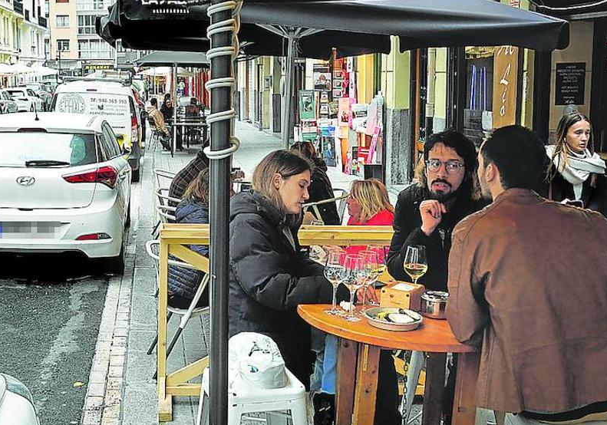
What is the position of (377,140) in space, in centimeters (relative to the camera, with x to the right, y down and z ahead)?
(124, -121, 1540)

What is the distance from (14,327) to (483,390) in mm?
5280

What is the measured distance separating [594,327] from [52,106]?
18.4m

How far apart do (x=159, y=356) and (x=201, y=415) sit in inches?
73.2

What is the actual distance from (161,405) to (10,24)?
73245mm

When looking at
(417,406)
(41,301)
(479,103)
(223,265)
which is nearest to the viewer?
(223,265)

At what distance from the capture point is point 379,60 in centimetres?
1792

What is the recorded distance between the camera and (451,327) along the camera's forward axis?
3.51m

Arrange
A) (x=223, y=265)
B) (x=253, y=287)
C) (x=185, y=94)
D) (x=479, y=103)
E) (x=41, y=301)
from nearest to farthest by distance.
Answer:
(x=223, y=265), (x=253, y=287), (x=41, y=301), (x=479, y=103), (x=185, y=94)

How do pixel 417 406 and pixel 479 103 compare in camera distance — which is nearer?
pixel 417 406

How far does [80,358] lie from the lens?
692 cm

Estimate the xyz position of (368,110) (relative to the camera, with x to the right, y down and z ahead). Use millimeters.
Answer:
(1201, -1889, 16824)

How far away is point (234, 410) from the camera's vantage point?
11.7 feet

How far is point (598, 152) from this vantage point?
382 inches

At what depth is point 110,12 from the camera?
6.96 metres

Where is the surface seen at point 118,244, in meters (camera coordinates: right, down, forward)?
(-1.93, 0.33, 9.39)

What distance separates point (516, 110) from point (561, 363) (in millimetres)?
7340

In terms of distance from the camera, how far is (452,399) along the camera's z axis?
14.9ft

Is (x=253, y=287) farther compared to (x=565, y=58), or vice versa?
(x=565, y=58)

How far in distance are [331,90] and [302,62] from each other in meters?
5.58

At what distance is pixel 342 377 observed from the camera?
393cm

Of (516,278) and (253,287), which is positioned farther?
(253,287)

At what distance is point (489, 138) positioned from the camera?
145 inches
